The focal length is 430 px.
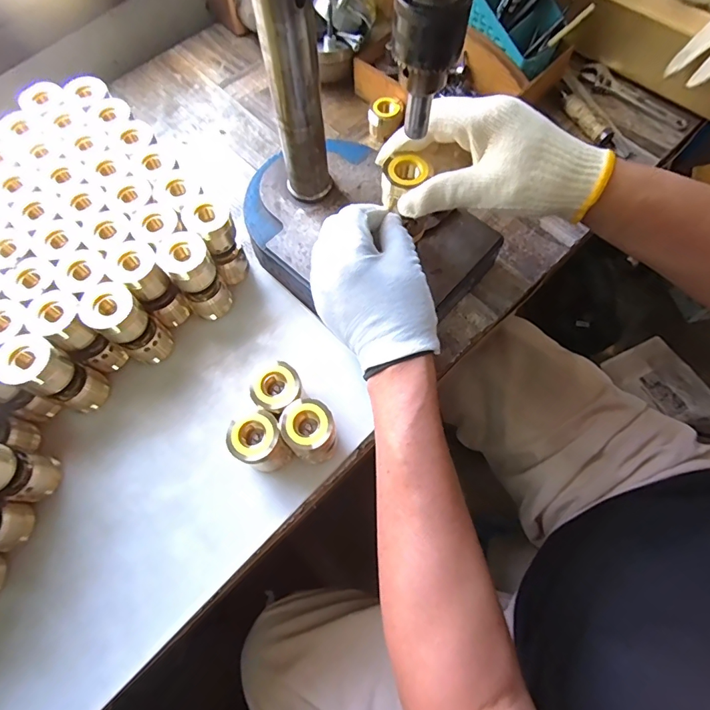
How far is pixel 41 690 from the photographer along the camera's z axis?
329 millimetres

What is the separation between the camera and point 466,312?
0.453 metres

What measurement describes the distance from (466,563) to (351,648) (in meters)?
0.278

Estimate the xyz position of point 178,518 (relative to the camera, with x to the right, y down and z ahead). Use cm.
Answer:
(-15.2, 14.1, 37.3)

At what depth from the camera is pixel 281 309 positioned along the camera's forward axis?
0.450 metres

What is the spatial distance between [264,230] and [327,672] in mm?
461

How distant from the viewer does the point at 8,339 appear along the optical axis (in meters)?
0.345

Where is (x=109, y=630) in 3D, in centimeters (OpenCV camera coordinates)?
(-19.4, 21.8, 34.2)

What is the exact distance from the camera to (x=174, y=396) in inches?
16.27

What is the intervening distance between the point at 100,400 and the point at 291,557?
0.755 meters

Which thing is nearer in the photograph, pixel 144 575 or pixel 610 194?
pixel 610 194

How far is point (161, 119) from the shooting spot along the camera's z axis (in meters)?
0.559

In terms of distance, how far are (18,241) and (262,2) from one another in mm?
284

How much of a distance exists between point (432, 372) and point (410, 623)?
16.4 cm

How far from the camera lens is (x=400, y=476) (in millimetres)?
296

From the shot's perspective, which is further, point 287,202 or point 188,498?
point 287,202

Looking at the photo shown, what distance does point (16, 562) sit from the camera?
0.378 m

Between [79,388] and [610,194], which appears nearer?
[610,194]

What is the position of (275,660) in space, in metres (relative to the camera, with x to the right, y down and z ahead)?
(-0.084, 0.323, 0.457)

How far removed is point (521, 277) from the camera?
468 millimetres

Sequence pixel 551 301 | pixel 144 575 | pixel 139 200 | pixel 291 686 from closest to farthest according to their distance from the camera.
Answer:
pixel 144 575 → pixel 139 200 → pixel 291 686 → pixel 551 301

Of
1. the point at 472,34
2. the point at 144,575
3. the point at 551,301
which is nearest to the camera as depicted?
the point at 144,575

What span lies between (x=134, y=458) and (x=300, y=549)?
74.5 centimetres
